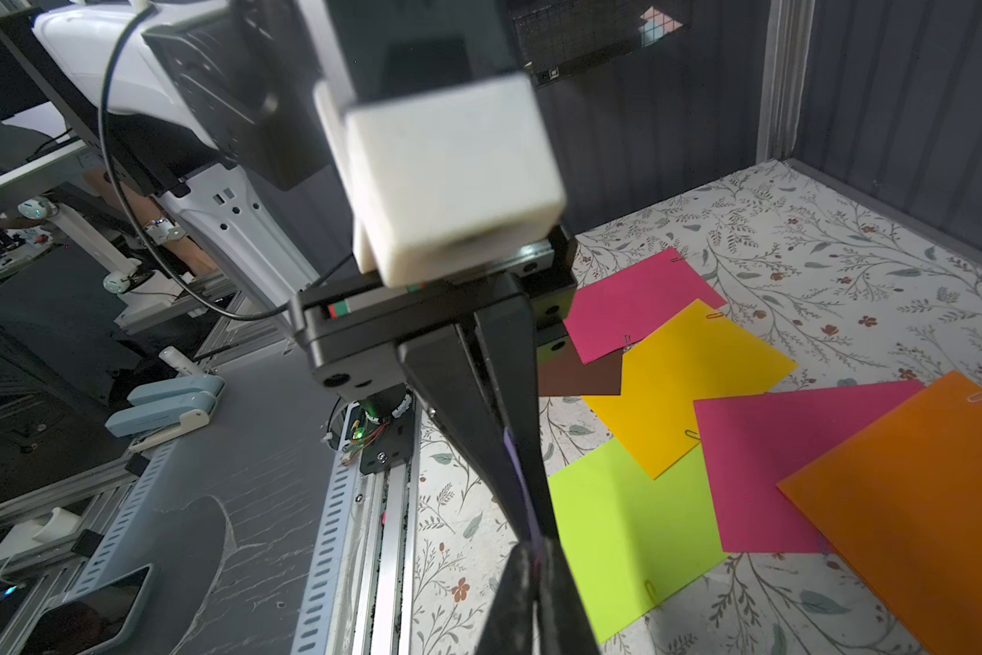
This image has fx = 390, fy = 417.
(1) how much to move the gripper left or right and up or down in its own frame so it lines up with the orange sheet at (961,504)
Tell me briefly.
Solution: Move 333 millimeters to the right and 157 millimeters down.
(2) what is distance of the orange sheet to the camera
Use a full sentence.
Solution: The camera is separated from the orange sheet by 309 millimeters.
